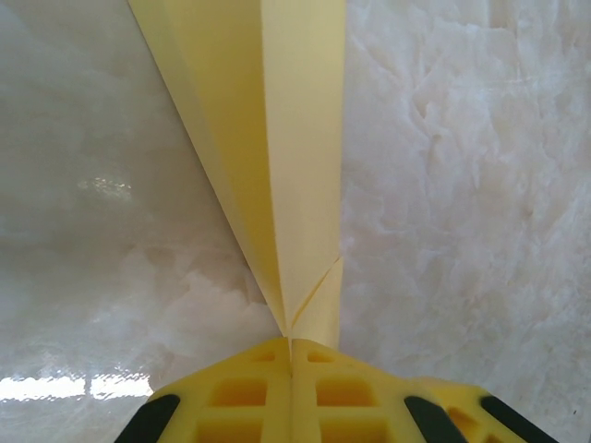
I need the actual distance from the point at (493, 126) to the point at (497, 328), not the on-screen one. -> roughly 6.0 in
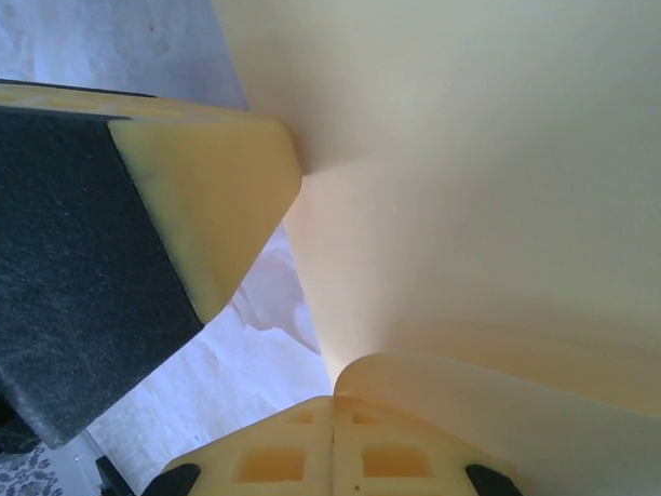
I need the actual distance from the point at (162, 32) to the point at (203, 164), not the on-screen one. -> roughly 3.3 in
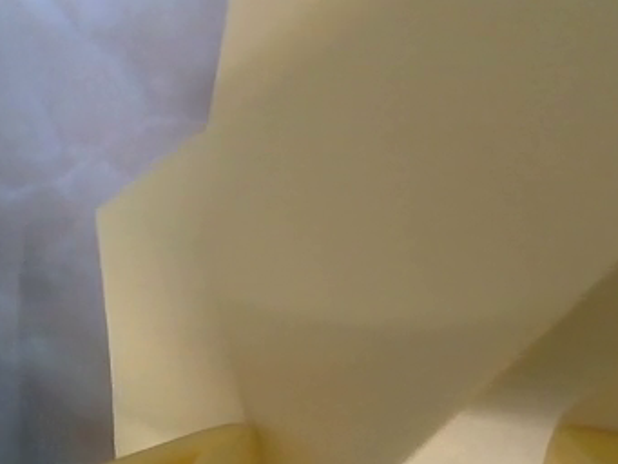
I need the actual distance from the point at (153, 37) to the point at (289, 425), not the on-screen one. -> roughly 2.3 in
